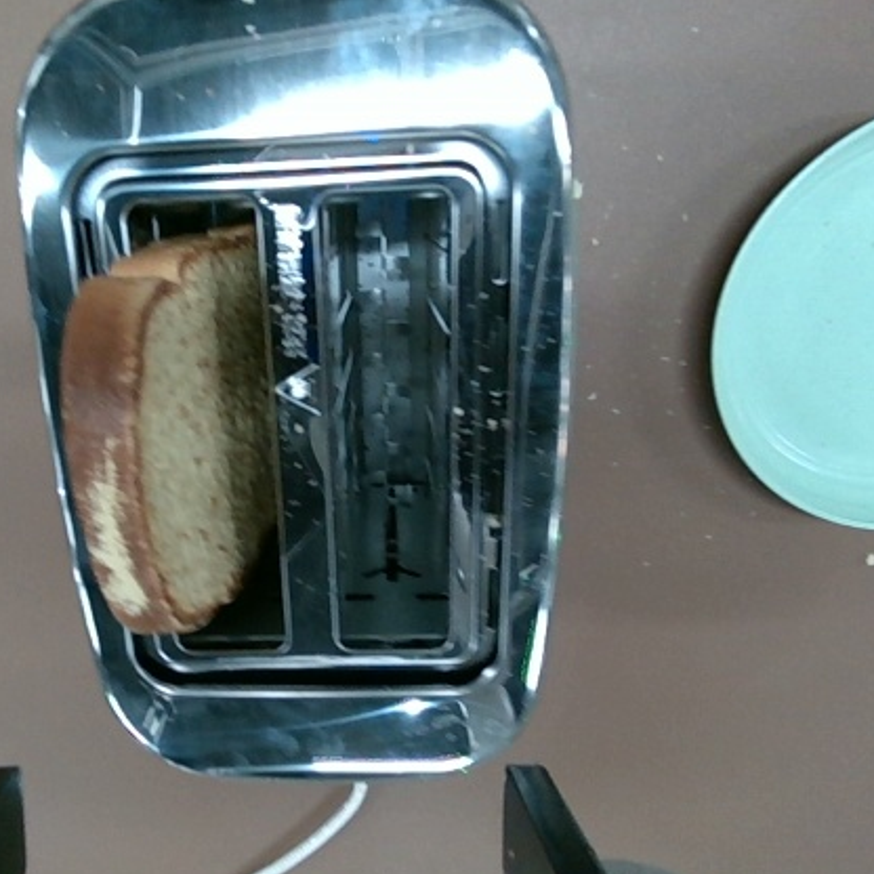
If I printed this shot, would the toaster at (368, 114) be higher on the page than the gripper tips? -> yes
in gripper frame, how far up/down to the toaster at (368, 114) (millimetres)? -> up: 149 mm
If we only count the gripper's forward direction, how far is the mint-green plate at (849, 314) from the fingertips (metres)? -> roughly 0.229 m
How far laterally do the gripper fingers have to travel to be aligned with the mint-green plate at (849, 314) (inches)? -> right: 10.3 in
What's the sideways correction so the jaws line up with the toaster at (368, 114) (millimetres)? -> right: 23 mm
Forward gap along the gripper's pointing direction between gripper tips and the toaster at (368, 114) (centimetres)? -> roughly 5.3 cm
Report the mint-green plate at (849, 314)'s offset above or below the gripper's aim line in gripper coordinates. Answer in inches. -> up: 4.7 in
